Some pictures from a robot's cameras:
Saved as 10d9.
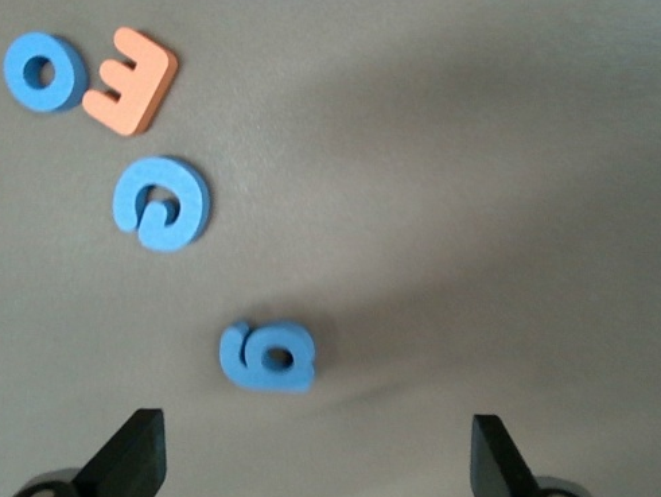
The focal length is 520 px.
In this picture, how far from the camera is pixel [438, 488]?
Roughly 0.178 m from the viewpoint.
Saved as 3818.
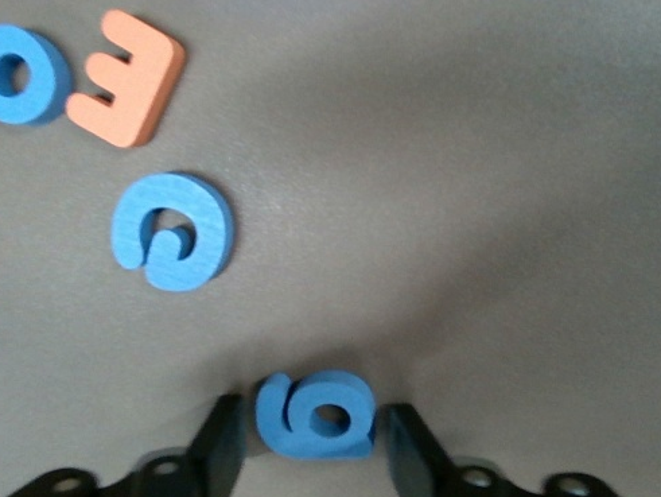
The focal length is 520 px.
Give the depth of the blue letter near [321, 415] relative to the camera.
The blue letter near [321, 415] sits about 0.152 m away.
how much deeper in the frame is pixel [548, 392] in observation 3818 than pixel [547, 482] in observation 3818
Something like 0.036 m.
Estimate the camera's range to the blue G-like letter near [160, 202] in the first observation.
Around 0.171 m.
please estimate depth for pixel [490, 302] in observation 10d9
Approximately 0.164 m.
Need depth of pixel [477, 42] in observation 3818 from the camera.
0.128 m from the camera.
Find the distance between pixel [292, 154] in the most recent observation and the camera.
0.140 m or so.
